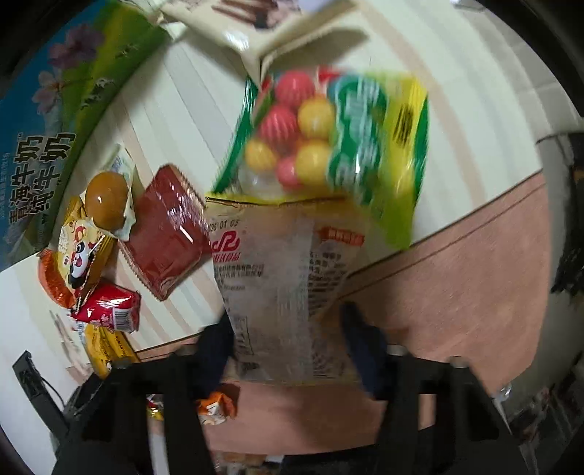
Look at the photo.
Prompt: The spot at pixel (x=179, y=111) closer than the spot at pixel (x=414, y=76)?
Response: No

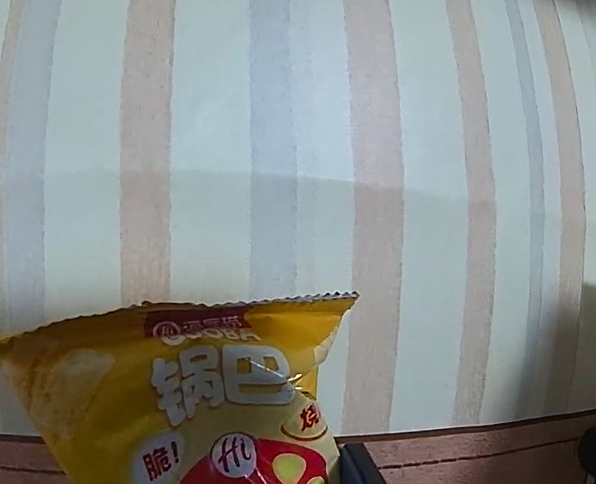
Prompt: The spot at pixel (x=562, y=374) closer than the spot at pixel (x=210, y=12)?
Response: No

